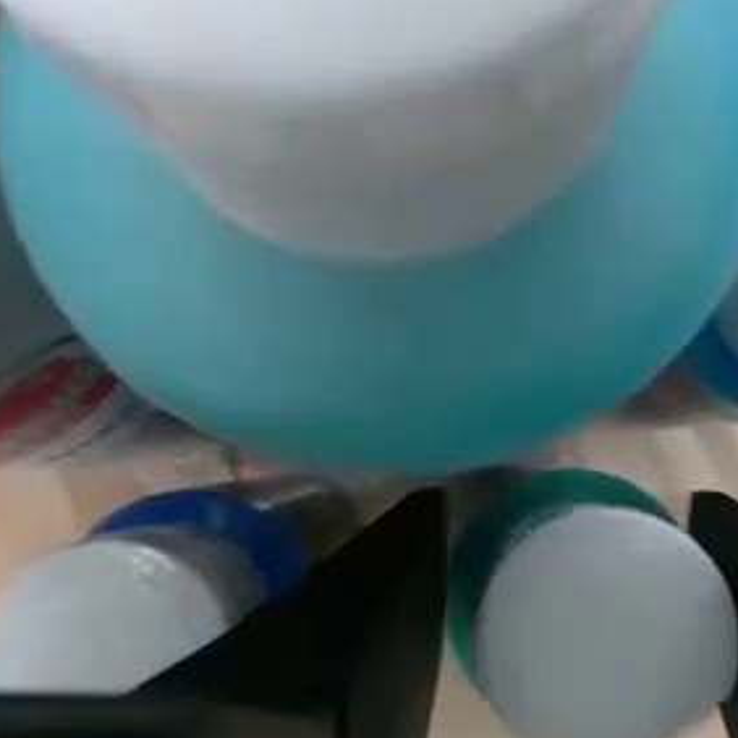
The estimated depth of the white cap located at x=608, y=624 from the camera is 0.08m.
